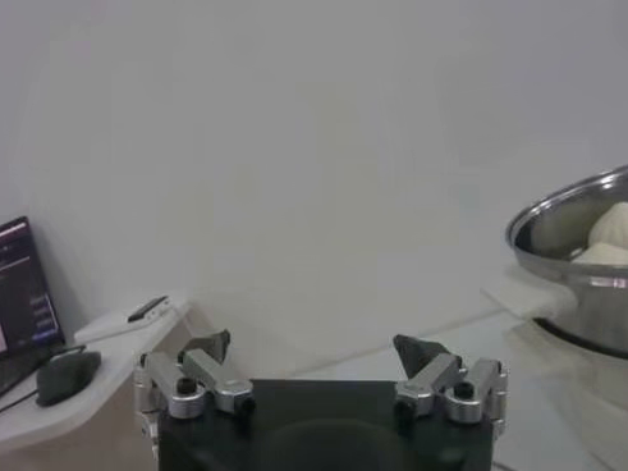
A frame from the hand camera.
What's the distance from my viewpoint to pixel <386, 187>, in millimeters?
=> 700
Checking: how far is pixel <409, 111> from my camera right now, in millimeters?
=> 672
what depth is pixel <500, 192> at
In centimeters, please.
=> 68.4
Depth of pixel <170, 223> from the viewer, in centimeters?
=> 74.8
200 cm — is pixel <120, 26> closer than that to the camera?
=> yes
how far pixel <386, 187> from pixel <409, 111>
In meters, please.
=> 0.124
